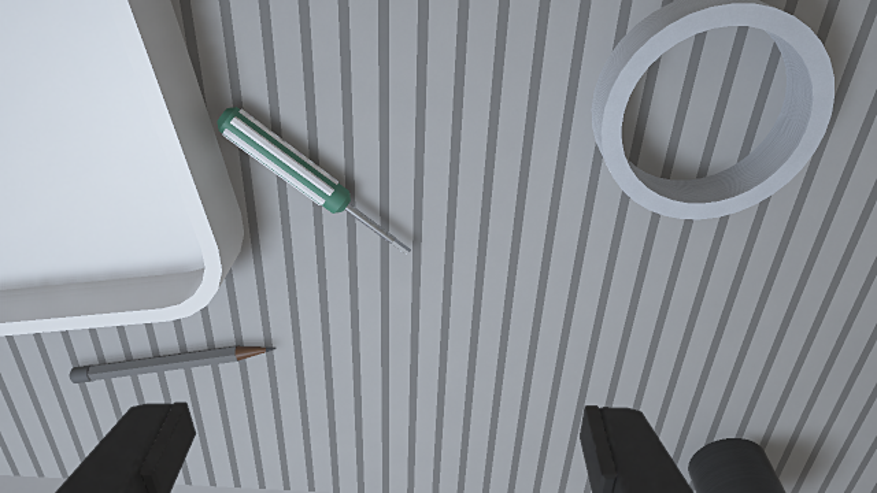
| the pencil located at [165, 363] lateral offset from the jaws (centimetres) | 15.0 to the left |
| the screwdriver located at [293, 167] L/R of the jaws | left |
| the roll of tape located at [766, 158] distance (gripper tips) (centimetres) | 24.2 |
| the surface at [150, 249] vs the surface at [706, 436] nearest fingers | surface at [150, 249] |
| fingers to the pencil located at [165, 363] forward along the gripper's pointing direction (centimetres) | 19.2 |
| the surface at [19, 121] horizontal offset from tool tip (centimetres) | 18.8 to the left |
